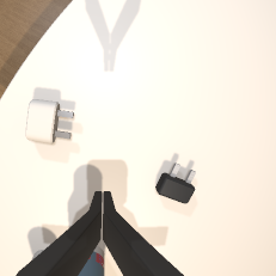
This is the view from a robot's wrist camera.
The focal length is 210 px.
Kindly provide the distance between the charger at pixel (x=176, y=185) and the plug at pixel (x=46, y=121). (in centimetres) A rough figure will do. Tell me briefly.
Somewhere around 15 cm.
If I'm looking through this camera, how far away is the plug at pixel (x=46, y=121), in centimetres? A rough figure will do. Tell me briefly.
About 19 cm.
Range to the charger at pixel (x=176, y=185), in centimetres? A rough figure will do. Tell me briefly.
Approximately 23 cm.
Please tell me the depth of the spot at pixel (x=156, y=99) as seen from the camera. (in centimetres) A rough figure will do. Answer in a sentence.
It's 23 cm away.
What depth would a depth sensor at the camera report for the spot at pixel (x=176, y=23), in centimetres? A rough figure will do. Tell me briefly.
22 cm or so.
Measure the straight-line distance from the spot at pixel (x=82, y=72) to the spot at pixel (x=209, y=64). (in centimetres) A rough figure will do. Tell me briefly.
Looks like 15 cm.
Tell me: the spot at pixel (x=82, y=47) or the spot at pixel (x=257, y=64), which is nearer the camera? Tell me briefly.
The spot at pixel (x=82, y=47), I think.
